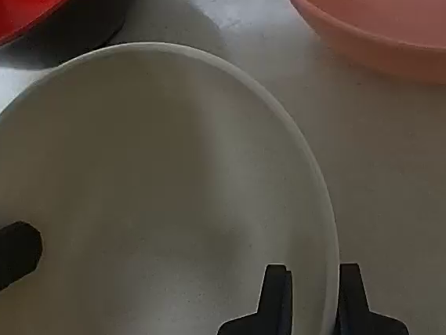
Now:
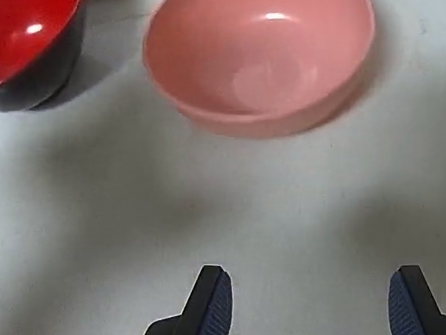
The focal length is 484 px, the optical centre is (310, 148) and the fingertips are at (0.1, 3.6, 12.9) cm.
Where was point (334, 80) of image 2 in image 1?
out of view
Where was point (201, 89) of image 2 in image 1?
[352, 10]
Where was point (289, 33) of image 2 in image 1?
out of view
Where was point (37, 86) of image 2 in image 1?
[86, 28]
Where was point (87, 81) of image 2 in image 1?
[155, 15]
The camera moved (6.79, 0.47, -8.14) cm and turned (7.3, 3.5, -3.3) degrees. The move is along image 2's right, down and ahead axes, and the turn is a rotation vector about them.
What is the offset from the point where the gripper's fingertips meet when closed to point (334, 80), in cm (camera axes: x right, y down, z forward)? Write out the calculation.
Same point in image 1: out of view, so can't triangulate
Depth by eye ~ 26.3 cm
Right of the camera = (x - centre x) * depth / focal length = (334 - 310) * 26.3 / 484 = 1.3 cm
Down from the camera = (y - centre y) * depth / focal length = (80 - 148) * 26.3 / 484 = -3.7 cm
Offset = (right, down, depth) - fingertips = (1.3, -3.7, 26.3) - (0.1, 3.6, 12.9) = (1.2, -7.3, 13.4) cm
Between the fingers? no
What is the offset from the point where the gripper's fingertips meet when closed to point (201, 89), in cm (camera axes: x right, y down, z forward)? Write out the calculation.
Same point in image 1: (352, 10)
Lens distortion: small
Without the rotation = (352, 10) rotated by (-7.3, -3.5, 3.3) degrees = (327, 77)
Disparity in x = 327 - 201 = 126 px
Pixels from centre = 327 - 310 = 17 px
Depth = (focal length * move right - pixels from centre * move ahead) / disparity = (484 * 6.79 - 17 * (-8.14)) / 126 = (3286.36 - (-138.38)) / 126 = 3424.74 / 126 = 27.2 cm
Right of the camera ~ -6.3 cm
Down from the camera ~ -3.4 cm
Offset = (right, down, depth) - fingertips = (-6.3, -3.4, 27.2) - (0.1, 3.6, 12.9) = (-6.4, -7.0, 14.3) cm
Between the fingers? no
